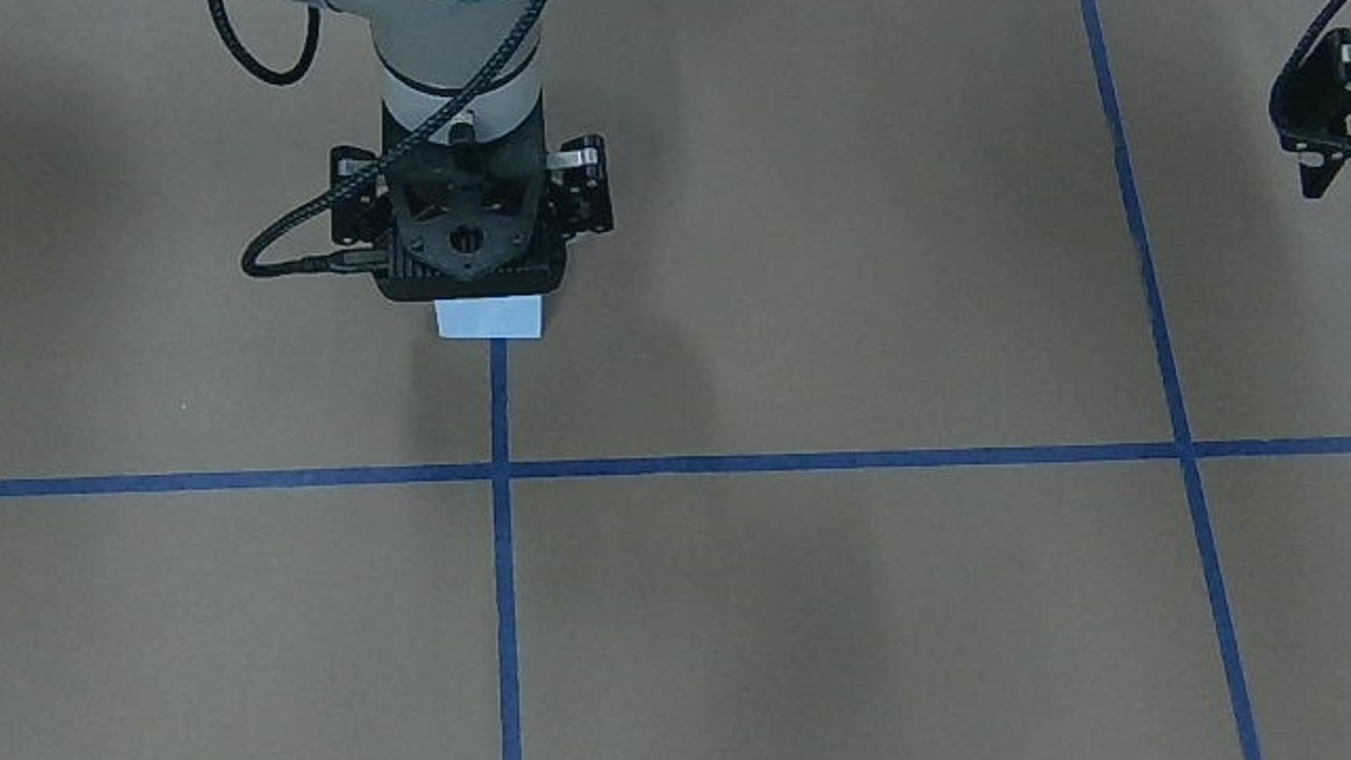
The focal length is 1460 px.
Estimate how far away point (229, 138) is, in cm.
91.7
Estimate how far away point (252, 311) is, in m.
0.871
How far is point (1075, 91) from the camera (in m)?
0.964
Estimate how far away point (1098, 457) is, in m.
0.852
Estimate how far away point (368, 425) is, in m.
0.843
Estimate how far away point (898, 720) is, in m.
0.787
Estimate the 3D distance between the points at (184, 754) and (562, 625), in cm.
20.9
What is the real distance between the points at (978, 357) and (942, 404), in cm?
4.1
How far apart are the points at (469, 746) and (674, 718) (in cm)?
11.0
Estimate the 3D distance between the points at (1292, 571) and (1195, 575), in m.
0.058
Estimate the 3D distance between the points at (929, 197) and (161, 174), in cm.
48.1
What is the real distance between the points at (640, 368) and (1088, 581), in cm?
28.1
